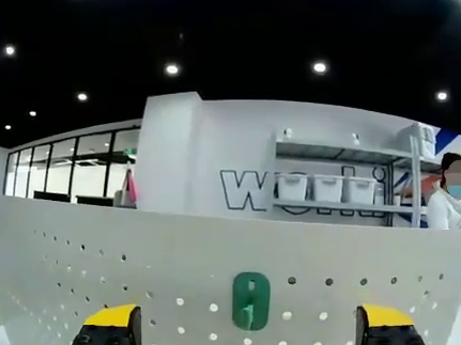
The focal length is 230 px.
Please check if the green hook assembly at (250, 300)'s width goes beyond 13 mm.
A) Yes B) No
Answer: A
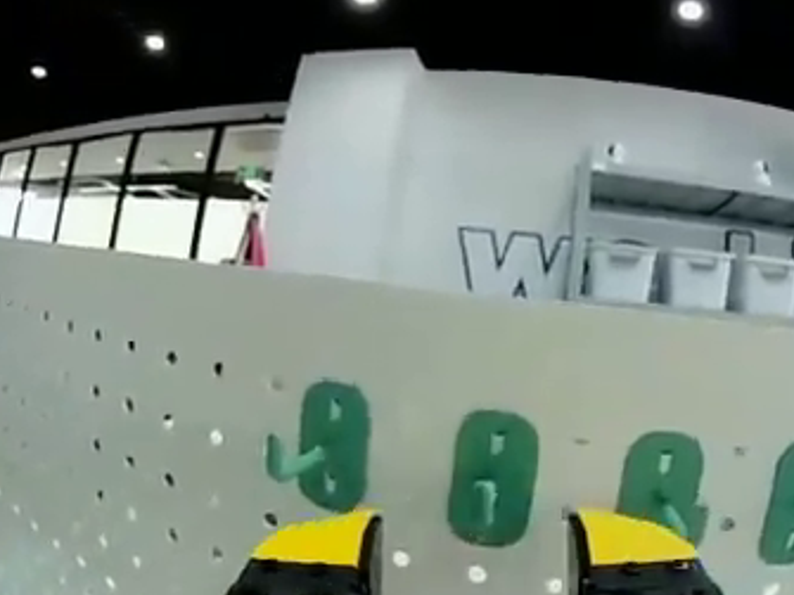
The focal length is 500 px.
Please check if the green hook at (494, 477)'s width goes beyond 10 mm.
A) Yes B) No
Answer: A
